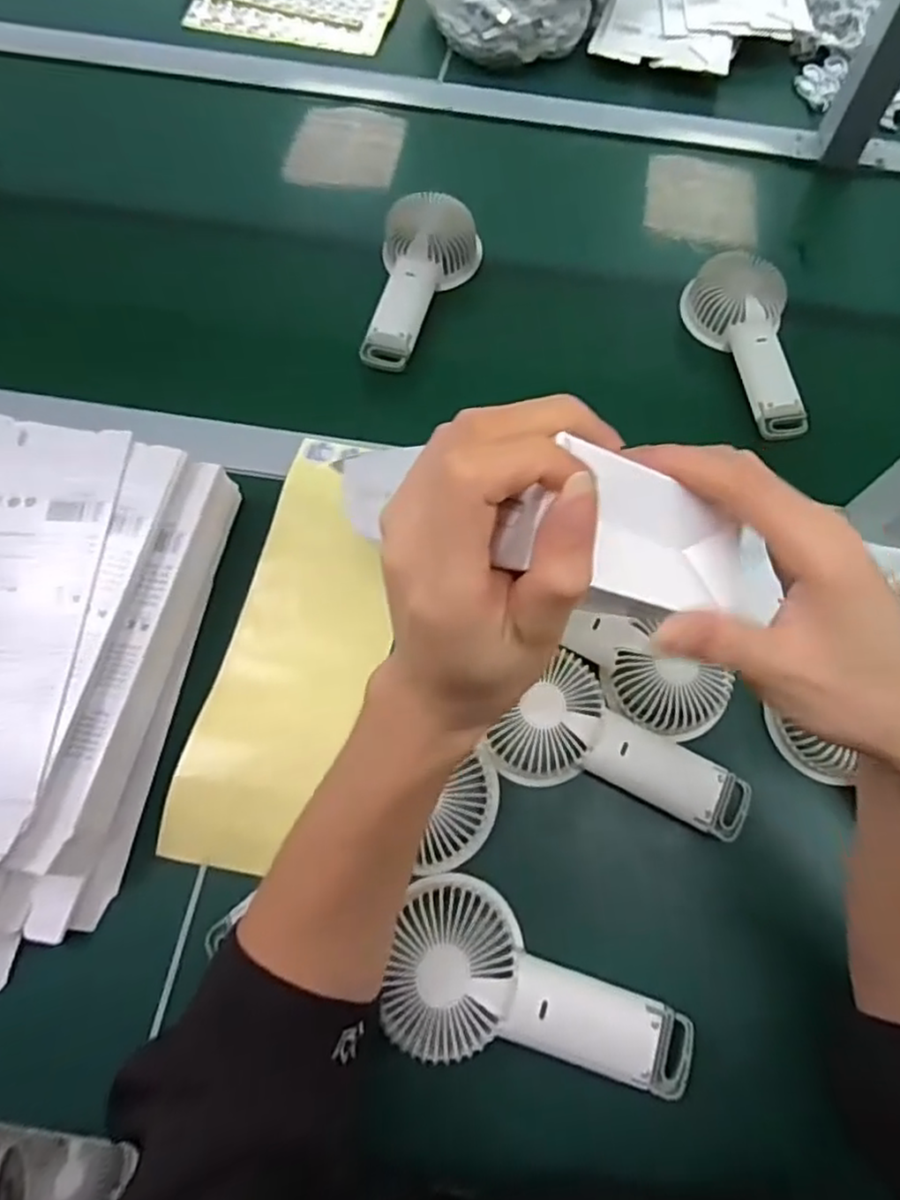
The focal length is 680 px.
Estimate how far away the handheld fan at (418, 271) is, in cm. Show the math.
Edges: (439, 192), (402, 371)
Physical span: about 15.7 cm
Apparent span = sqrt((439 - 402)^2 + (371 - 192)^2) = 183 px
Depth = focal length * physical span / apparent span = 680 * 15.7 / 183 = 58.3 cm
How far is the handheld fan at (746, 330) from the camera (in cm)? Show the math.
Edges: (734, 251), (765, 441)
Physical span: about 16.6 cm
Apparent span = sqrt((765 - 734)^2 + (441 - 251)^2) = 193 px
Depth = focal length * physical span / apparent span = 680 * 16.6 / 193 = 58.5 cm
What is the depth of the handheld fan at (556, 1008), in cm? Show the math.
Edges: (383, 982), (694, 1029)
Physical span: about 17.7 cm
Apparent span = sqrt((694 - 383)^2 + (1029 - 982)^2) = 315 px
Depth = focal length * physical span / apparent span = 680 * 17.7 / 315 = 38.2 cm
